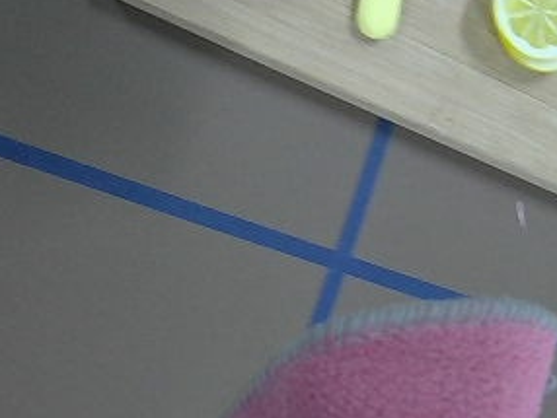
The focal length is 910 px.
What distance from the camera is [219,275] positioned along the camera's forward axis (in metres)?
0.472

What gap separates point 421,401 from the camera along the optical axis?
169 mm

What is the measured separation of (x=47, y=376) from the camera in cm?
45.1

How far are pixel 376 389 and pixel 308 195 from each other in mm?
315

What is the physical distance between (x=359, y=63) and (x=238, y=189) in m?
0.091

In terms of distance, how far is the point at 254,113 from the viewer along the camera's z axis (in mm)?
476

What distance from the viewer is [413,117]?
1.585 feet

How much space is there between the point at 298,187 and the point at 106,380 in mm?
139

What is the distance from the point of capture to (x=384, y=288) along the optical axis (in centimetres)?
49.4

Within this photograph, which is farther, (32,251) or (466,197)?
(466,197)

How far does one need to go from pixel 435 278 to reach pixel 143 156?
173mm

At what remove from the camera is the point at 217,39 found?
0.462 meters

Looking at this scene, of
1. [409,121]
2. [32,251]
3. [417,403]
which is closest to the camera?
[417,403]

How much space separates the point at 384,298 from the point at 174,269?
11.6 centimetres

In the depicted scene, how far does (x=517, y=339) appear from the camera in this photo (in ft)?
0.597

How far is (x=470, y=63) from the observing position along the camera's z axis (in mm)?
490

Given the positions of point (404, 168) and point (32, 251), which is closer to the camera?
point (32, 251)

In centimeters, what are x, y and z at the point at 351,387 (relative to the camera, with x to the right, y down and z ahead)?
(1.4, 3.4, 17.3)

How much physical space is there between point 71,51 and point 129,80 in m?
0.031

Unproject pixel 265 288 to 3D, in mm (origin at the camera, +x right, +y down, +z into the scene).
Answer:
(-7, 42, 478)

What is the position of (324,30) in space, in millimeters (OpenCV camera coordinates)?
(24, -92, 470)

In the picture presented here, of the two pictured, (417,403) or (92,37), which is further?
(92,37)

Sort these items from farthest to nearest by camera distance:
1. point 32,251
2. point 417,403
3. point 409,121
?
point 409,121
point 32,251
point 417,403
